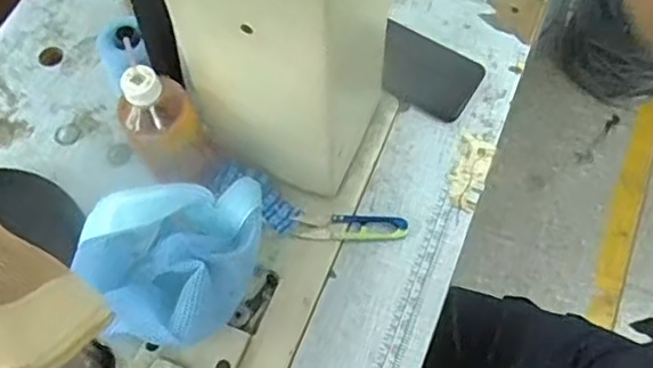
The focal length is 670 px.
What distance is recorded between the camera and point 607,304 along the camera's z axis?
1.443 metres

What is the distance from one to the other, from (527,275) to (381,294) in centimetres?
89.1

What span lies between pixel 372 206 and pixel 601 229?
96.5 centimetres

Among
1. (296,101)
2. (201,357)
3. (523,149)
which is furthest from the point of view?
(523,149)

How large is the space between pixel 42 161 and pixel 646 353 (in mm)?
652

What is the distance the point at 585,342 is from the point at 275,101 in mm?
400

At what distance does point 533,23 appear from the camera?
82.8 cm

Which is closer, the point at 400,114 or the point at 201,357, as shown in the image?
the point at 201,357

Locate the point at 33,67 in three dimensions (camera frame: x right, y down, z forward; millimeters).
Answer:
(-349, -138, 790)

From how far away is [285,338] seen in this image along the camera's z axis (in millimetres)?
649

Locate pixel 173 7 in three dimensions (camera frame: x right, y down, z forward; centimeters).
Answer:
(-11.9, -13.8, 51.7)

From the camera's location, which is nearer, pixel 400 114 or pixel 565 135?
pixel 400 114

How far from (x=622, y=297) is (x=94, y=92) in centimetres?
118.4

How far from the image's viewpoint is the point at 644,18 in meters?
0.364

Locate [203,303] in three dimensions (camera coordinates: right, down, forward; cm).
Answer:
(-10.9, 10.6, 59.4)

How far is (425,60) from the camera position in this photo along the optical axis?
2.561 ft

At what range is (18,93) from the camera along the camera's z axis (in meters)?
0.774

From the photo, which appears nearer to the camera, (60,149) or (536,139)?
(60,149)

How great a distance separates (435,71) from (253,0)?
0.358m

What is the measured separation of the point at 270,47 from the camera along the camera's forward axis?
1.671 feet

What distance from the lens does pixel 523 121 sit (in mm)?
1563

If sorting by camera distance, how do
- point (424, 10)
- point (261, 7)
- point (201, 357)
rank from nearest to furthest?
point (261, 7), point (201, 357), point (424, 10)

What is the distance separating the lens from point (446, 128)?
758mm
